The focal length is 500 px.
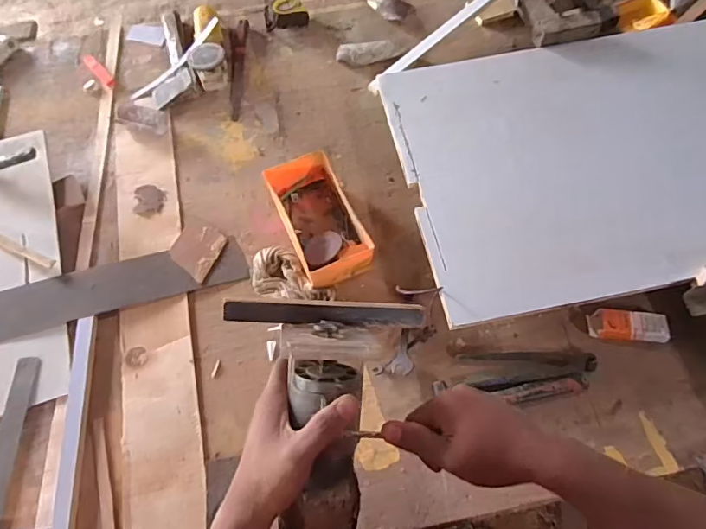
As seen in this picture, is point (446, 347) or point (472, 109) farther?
point (472, 109)

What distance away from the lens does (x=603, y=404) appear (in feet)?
2.550

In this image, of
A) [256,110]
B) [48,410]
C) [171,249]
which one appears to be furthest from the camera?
[256,110]

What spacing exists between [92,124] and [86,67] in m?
0.168

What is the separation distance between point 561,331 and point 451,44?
2.344 ft

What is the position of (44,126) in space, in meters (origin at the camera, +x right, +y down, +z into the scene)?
(-0.666, -0.298, 1.069)

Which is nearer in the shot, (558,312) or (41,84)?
(558,312)

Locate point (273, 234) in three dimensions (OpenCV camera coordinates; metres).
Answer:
(-0.151, -0.057, 0.947)

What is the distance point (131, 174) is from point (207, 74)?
0.863 feet

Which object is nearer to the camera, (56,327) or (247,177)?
(56,327)

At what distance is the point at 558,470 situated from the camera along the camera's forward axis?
1.317 feet

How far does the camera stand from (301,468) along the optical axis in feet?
1.336

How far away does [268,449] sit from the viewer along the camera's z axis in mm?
422

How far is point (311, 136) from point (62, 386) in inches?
26.10

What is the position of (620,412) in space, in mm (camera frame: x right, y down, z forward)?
(418, 231, 773)

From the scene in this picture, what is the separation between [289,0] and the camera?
116.9cm

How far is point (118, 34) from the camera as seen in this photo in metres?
1.213

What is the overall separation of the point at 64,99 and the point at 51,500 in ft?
2.749

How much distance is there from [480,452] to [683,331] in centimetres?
58.6

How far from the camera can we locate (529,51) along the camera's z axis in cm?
101.0

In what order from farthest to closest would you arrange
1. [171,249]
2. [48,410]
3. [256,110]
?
[256,110], [171,249], [48,410]

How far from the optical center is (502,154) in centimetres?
95.9

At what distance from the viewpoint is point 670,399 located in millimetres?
772
